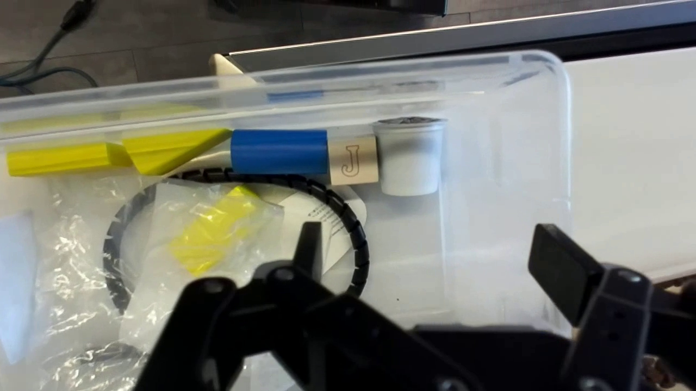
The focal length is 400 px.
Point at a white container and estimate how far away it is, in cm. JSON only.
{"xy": [410, 161], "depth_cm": 27.0}
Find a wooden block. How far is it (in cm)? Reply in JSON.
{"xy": [353, 161], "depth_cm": 26.2}
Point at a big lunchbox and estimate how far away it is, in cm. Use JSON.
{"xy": [506, 141], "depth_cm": 29.2}
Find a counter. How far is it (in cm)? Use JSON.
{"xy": [630, 135], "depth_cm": 29.8}
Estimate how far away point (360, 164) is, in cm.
26.3
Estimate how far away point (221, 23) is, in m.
1.129
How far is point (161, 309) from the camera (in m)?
0.285
